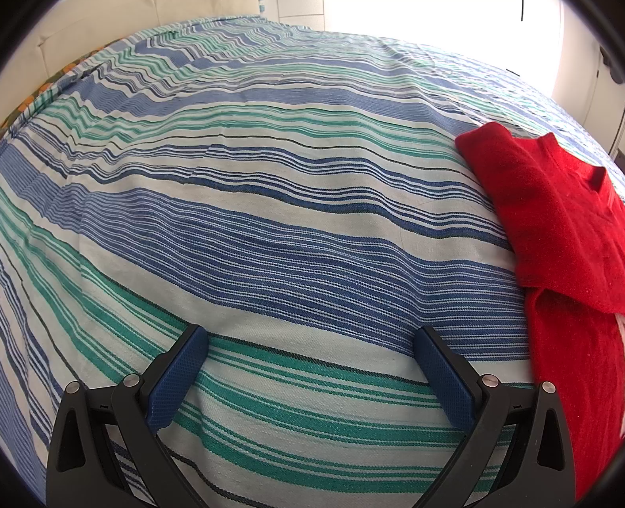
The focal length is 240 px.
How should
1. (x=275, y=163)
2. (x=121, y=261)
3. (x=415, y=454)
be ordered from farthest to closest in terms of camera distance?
(x=275, y=163), (x=121, y=261), (x=415, y=454)

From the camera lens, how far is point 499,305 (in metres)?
0.097

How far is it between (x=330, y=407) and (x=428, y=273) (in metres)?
0.077

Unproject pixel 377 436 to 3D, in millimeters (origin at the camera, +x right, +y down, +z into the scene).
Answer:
(24, 67, 70)

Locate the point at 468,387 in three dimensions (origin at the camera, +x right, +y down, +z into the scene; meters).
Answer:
(0.049, 0.042, 0.057)

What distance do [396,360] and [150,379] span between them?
90 millimetres

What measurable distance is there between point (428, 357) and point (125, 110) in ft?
1.439

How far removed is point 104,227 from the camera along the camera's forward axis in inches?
5.15

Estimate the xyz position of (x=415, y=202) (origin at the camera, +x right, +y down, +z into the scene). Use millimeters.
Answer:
(62, -31, 137)

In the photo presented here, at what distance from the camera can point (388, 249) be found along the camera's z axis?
11.8 cm

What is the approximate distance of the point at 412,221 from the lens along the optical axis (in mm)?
129

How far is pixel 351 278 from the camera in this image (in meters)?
0.109

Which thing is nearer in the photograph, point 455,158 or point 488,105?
point 455,158

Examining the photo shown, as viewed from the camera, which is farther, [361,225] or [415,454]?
[361,225]

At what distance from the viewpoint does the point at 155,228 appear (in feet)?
0.421

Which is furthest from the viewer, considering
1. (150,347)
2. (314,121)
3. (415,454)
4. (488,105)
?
(488,105)

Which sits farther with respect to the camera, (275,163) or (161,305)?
(275,163)

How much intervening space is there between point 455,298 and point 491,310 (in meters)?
0.023

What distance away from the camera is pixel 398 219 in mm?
129

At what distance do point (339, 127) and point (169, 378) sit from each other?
205 mm

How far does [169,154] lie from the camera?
0.176m

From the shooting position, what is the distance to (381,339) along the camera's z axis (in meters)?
0.093

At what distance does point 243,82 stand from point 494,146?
32.0 cm
